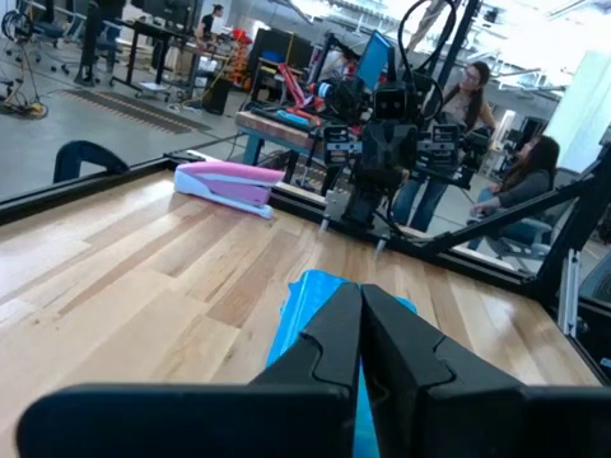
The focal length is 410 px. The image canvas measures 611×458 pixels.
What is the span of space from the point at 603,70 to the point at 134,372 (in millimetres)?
4556

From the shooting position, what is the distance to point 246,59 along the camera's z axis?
13.374ft

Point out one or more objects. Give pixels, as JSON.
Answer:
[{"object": "case", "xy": [316, 305]}]

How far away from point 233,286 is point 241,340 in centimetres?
9.2

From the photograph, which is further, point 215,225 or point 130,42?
point 130,42

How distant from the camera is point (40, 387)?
273mm

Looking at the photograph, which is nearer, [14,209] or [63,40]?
[14,209]

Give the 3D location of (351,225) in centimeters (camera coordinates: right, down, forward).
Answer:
(8.2, -0.5, 71.8)

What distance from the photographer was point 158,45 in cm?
416.6

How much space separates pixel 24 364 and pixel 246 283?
226 mm

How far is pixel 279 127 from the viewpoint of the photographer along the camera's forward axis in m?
1.609

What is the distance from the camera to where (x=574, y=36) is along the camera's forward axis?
3.619 m

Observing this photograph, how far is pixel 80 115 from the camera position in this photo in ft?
11.183

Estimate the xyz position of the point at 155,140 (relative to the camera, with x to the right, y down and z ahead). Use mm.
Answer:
(-1173, -697, 3319)

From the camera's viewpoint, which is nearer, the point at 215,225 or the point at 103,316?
the point at 103,316

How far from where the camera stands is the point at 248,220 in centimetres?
64.6

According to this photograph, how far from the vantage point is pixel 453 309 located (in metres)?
0.573

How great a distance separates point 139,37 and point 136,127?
1.290 metres
